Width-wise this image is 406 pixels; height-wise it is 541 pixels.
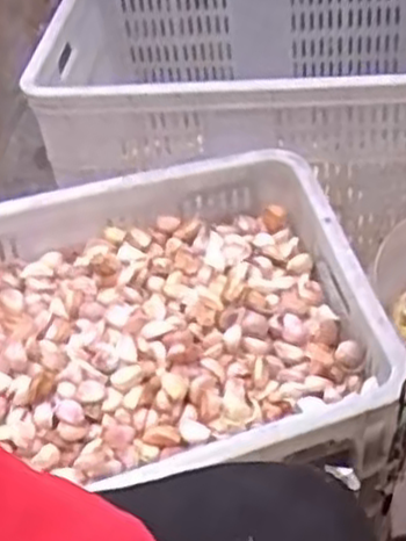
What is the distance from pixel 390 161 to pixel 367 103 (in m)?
0.13

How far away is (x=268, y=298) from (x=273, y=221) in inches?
5.78

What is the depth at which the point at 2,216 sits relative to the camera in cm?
91.0

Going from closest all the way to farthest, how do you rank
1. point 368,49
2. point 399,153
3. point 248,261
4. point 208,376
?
point 208,376, point 248,261, point 399,153, point 368,49

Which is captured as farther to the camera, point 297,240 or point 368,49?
point 368,49

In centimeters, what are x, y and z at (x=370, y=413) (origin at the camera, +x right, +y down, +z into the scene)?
(13.6, 11.6, 66.2)

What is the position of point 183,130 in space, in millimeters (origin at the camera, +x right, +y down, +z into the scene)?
(-23, -177, 1086)

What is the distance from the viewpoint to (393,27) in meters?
1.32

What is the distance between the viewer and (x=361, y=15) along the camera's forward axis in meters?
1.34

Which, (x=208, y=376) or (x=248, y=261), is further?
(x=248, y=261)

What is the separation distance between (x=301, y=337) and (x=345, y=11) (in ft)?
2.36

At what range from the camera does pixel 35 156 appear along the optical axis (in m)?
1.51

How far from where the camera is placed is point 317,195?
0.89 meters

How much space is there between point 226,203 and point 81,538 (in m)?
0.72

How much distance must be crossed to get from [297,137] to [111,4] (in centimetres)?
47.9

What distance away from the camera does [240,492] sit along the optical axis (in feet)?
1.33

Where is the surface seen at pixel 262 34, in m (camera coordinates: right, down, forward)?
(0.096, -0.371, 1.352)

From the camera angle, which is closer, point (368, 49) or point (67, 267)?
point (67, 267)

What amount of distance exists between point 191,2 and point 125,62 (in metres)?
0.15

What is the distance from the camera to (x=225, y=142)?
1.11 meters

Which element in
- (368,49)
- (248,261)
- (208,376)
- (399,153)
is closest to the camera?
(208,376)

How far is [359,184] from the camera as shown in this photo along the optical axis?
47.54 inches

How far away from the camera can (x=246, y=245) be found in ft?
2.99
